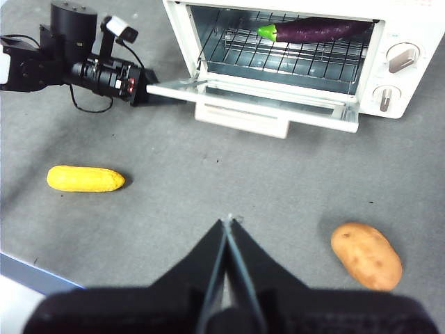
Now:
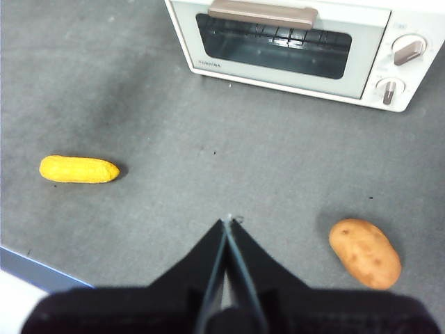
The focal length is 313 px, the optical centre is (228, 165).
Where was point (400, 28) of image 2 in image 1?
[394, 37]
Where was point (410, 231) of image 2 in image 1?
[411, 234]
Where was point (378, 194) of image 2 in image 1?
[378, 199]
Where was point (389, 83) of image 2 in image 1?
[385, 90]
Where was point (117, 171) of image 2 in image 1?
[123, 180]
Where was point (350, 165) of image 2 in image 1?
[350, 170]
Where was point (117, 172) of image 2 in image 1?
[122, 181]
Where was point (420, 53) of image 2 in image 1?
[414, 61]
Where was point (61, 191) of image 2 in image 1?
[68, 200]
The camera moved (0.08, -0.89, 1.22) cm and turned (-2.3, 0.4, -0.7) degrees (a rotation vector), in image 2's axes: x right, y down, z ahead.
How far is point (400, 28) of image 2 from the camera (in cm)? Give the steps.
In image 1: (394, 37)
Lens distortion: small
Corrected for the turn = (394, 37) rotated by (2.3, -0.4, 0.7) degrees = (396, 25)
Parallax in x = 396 - 400 = -4 px, too small to triangulate
Estimated depth ≈ 35.6 cm
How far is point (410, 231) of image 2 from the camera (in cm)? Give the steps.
In image 1: (411, 234)
Lens distortion: small
Corrected for the turn = (411, 234) rotated by (2.3, -0.4, 0.7) degrees = (406, 223)
Parallax in y = 223 - 231 = -8 px, too small to triangulate
Estimated depth ≈ 43.0 cm
